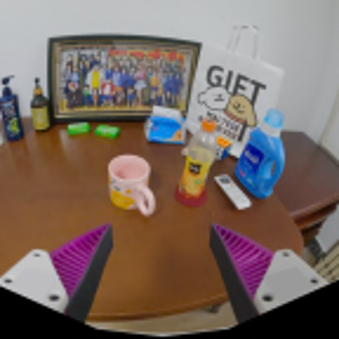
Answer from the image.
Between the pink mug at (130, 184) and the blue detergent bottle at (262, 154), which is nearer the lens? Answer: The pink mug
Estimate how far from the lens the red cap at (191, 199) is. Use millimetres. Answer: About 636 millimetres
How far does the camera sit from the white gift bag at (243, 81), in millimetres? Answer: About 707 millimetres
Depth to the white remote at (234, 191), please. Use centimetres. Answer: About 67.0 centimetres
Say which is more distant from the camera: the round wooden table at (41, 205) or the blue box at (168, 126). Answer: The blue box
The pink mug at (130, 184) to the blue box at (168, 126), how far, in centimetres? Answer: About 44.1 centimetres
